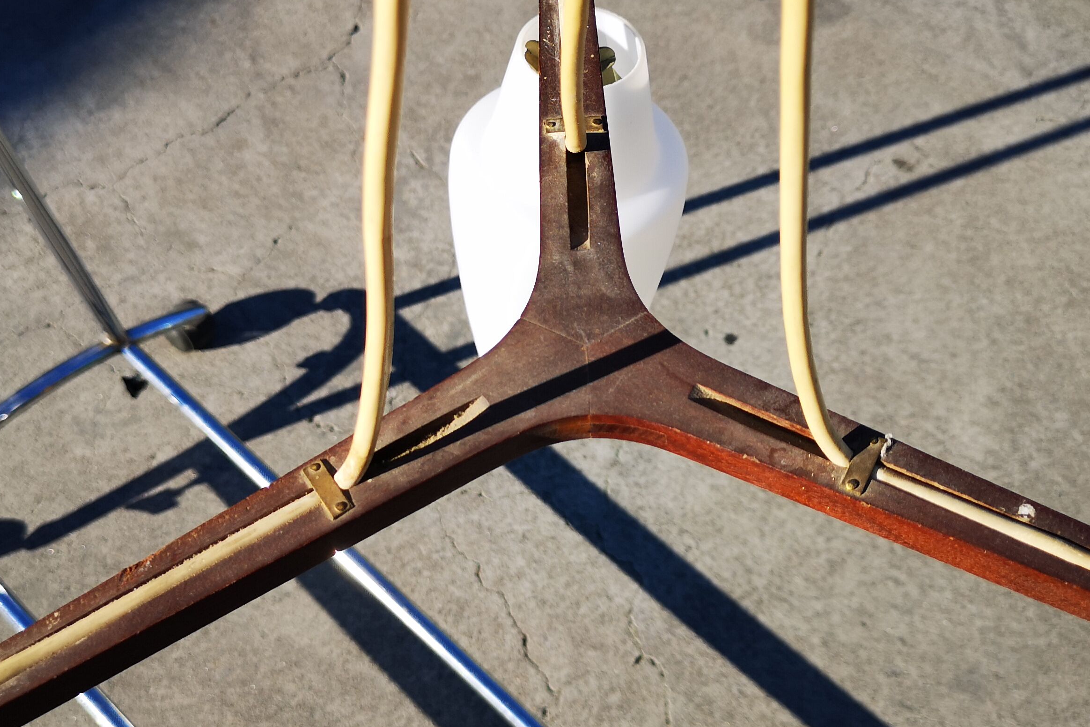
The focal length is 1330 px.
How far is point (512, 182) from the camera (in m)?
0.70
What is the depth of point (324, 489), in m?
0.43
